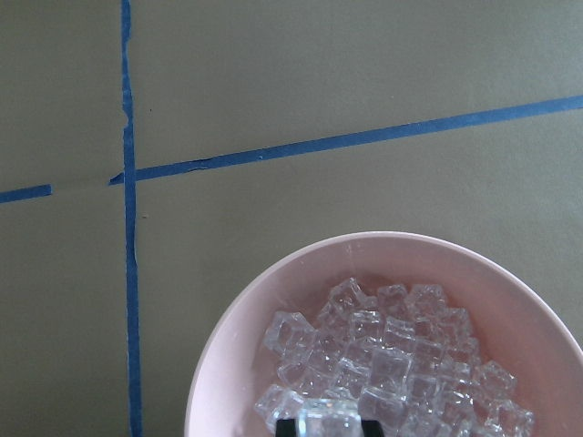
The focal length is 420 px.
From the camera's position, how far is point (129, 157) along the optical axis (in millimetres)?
363

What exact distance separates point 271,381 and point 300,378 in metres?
0.020

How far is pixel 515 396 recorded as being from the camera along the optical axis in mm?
249

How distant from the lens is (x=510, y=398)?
25.0 centimetres

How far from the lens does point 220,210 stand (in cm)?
34.2

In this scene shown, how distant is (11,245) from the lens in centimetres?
36.0

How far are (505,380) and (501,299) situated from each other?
0.063m

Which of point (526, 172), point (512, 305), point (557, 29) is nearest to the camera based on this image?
point (512, 305)

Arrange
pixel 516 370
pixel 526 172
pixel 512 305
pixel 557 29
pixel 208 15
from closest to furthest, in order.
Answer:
1. pixel 512 305
2. pixel 516 370
3. pixel 526 172
4. pixel 557 29
5. pixel 208 15

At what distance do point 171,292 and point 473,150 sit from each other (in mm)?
260

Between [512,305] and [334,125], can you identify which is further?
[334,125]

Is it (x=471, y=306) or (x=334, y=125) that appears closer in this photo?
(x=471, y=306)

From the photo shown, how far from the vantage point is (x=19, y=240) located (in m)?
0.360

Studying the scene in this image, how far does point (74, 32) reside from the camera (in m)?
0.400

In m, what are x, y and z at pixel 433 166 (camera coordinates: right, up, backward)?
(0.109, 0.040, -0.327)

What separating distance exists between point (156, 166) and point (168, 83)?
7.7cm

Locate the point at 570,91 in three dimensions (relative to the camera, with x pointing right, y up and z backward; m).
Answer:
(0.215, 0.097, -0.325)

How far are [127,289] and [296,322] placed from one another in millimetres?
149

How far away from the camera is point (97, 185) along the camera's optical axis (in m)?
0.361

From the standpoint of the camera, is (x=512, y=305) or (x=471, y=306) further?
(x=471, y=306)

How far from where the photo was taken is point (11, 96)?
1.292 feet

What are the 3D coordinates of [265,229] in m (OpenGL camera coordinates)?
(-0.021, -0.010, -0.334)

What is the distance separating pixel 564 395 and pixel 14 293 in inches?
15.59
